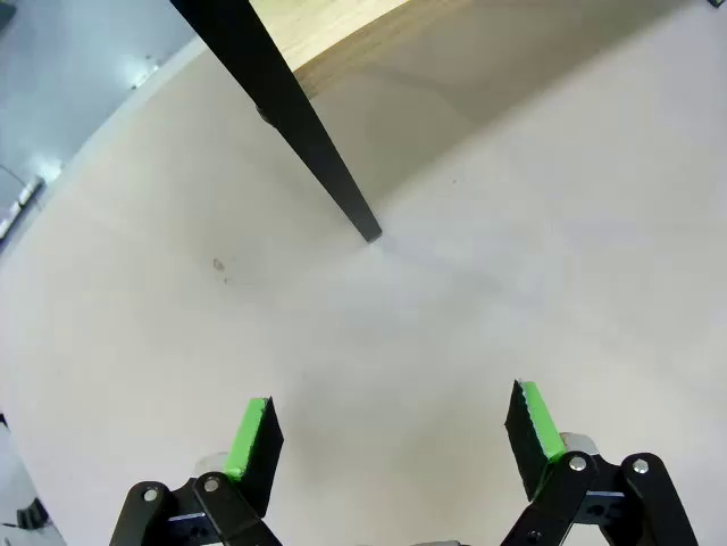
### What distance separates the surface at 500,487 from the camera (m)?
Its depth is about 0.222 m.

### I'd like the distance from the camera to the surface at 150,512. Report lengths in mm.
It's 79 mm away.

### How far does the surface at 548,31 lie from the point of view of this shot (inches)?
I'd say 9.3 in.

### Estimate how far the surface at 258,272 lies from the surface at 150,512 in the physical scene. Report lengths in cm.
Estimated: 18.0 cm.

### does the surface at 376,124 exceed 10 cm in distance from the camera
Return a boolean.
true

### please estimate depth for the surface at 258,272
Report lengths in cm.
The surface at 258,272 sits about 24.5 cm away.

